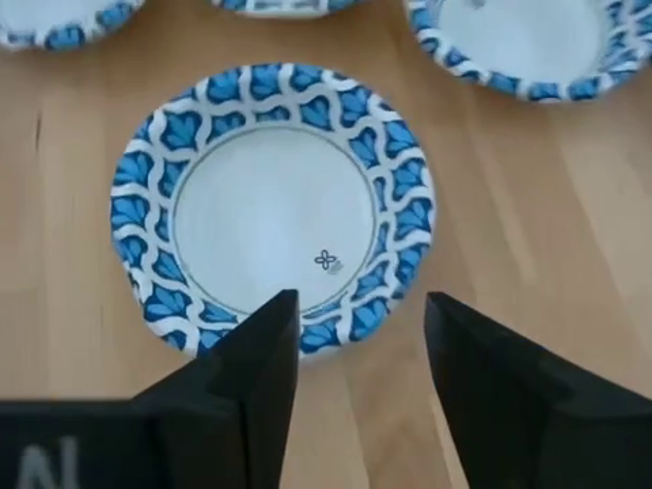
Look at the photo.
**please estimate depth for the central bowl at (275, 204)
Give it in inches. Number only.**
10.9

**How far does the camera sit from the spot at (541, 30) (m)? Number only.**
0.323

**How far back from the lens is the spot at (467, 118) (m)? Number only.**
0.319

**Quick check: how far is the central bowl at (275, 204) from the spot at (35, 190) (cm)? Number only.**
17.9

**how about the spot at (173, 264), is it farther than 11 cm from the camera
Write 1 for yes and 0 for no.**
1

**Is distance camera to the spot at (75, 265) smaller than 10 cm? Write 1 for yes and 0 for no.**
0

